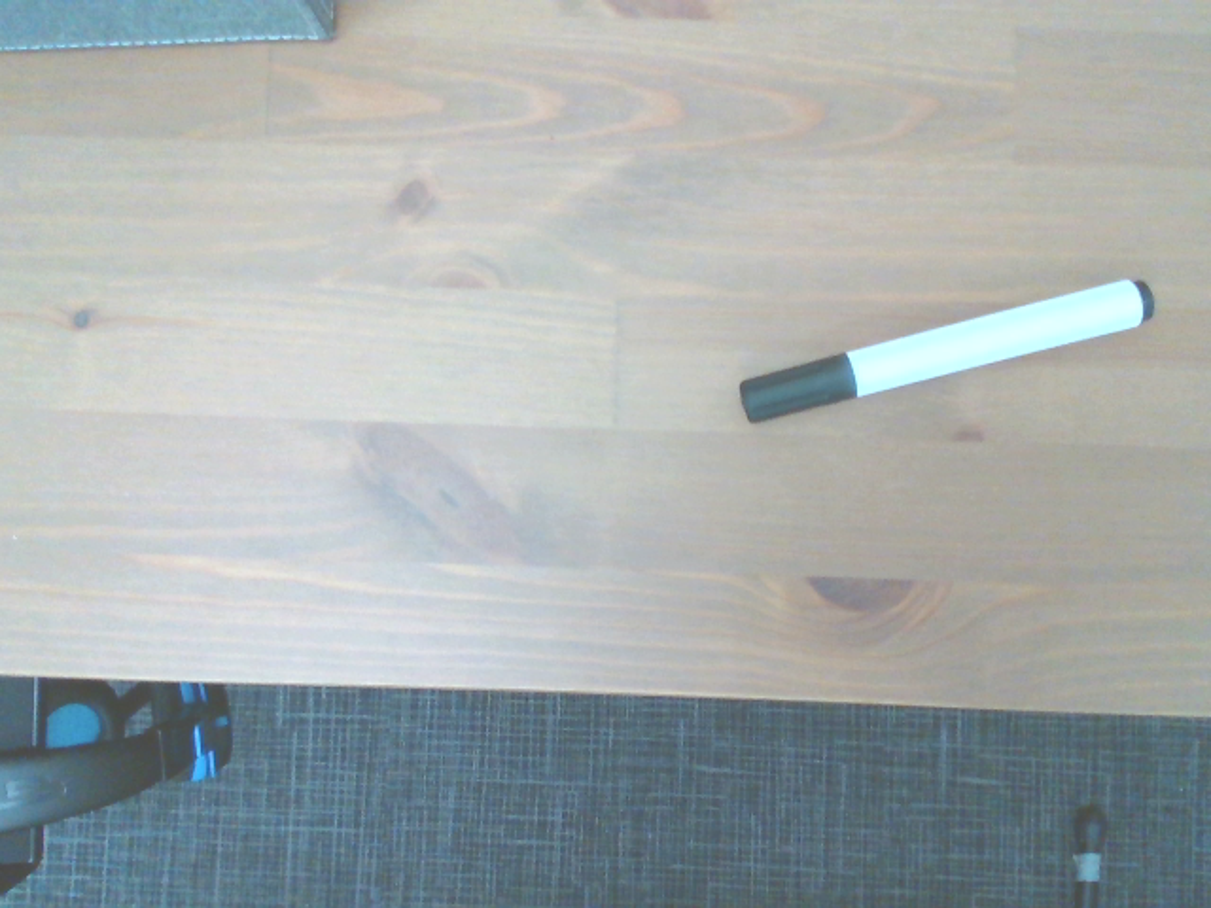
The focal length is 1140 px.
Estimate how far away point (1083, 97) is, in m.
0.372
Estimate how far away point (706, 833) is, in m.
1.147
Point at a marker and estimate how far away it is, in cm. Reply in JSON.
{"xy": [1117, 307], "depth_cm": 35.5}
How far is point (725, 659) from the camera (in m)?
0.369
